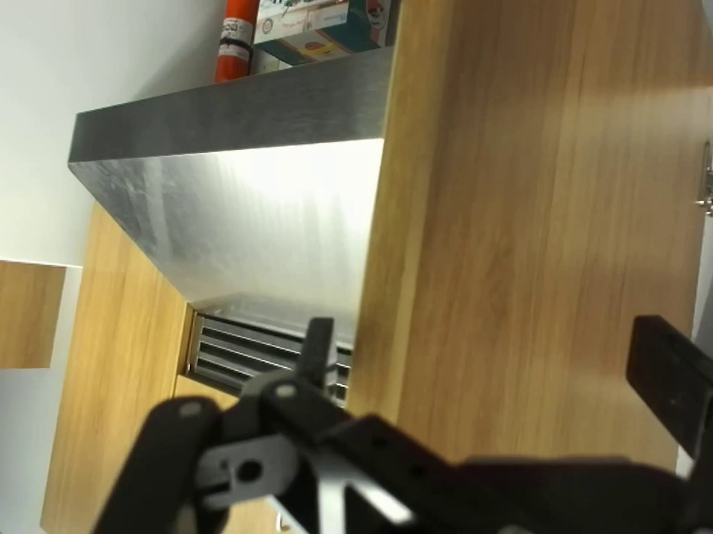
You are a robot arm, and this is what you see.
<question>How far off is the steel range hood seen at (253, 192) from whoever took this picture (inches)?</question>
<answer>23.8</answer>
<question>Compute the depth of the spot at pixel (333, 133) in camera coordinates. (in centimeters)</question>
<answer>46.4</answer>
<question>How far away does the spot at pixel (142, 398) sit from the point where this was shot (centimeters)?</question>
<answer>110.6</answer>
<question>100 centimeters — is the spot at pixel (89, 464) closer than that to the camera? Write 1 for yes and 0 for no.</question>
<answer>0</answer>
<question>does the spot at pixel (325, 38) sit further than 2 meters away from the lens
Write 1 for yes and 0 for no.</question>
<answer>0</answer>
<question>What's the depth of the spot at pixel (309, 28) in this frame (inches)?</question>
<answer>45.2</answer>
